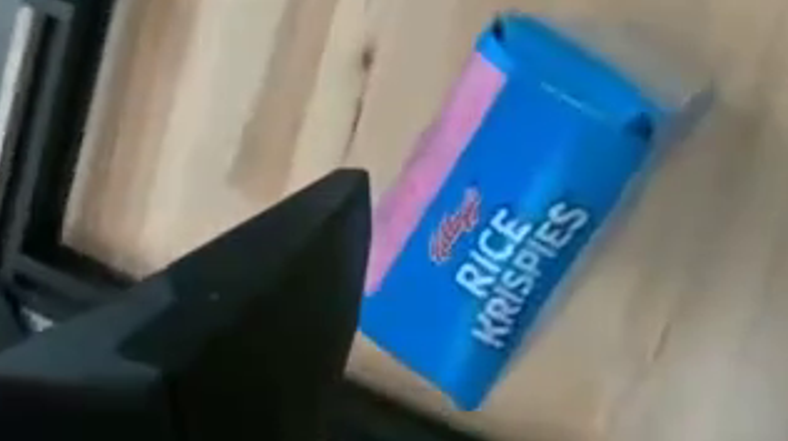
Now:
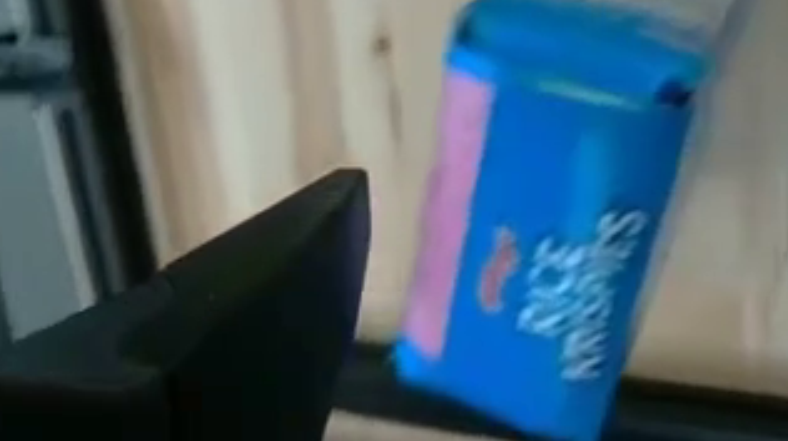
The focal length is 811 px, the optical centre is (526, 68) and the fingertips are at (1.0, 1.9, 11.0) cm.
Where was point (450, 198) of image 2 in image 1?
[438, 153]
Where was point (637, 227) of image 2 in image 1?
[577, 223]
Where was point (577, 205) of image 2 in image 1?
[538, 189]
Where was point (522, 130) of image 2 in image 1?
[518, 116]
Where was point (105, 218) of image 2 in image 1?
[44, 125]
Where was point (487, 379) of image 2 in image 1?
[408, 323]
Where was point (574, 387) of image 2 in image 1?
[478, 347]
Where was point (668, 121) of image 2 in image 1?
[631, 148]
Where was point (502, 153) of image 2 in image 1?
[496, 129]
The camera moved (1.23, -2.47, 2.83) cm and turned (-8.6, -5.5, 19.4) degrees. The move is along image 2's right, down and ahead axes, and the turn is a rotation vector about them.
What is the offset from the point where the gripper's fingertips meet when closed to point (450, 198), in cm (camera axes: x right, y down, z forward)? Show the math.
Same point in image 1: (438, 153)
Lens distortion: small
Without the rotation = (438, 153) rotated by (8.6, 5.5, -19.4) degrees = (528, 44)
Parallax in y = 44 - 198 = -154 px
Pixels from centre = 44 - 68 = -24 px
Depth = (focal length * move down - pixels from centre * move ahead) / parallax = (811 * (-2.47) - (-24) * 2.83) / (-154) = (-2003.17 - (-67.92)) / (-154) = -1935.25 / (-154) = 12.6 cm
Right of the camera = (x - centre x) * depth / focal length = (450 - 526) * 12.6 / 811 = -1.2 cm
Down from the camera = (y - centre y) * depth / focal length = (198 - 68) * 12.6 / 811 = 2.0 cm
Offset = (right, down, depth) - fingertips = (-1.2, 2.0, 12.6) - (1.0, 1.9, 11.0) = (-2.2, 0.1, 1.6) cm
If I closed now, would that point be between the fingertips? maybe
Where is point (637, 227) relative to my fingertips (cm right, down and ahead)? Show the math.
Same point in image 1: (577, 223)
Lens distortion: small
Without the rotation = (577, 223) rotated by (8.6, 5.5, -19.4) degrees = (682, 64)
Parallax in y = 64 - 227 = -163 px
Pixels from centre = 64 - 68 = -4 px
Depth = (focal length * move down - pixels from centre * move ahead) / parallax = (811 * (-2.47) - (-4) * 2.83) / (-163) = (-2003.17 - (-11.32)) / (-163) = -1991.85 / (-163) = 12.2 cm
Right of the camera = (x - centre x) * depth / focal length = (637 - 526) * 12.2 / 811 = 1.7 cm
Down from the camera = (y - centre y) * depth / focal length = (227 - 68) * 12.2 / 811 = 2.4 cm
Offset = (right, down, depth) - fingertips = (1.7, 2.4, 12.2) - (1.0, 1.9, 11.0) = (0.7, 0.5, 1.2) cm
If I closed now, would that point be between the fingertips? maybe
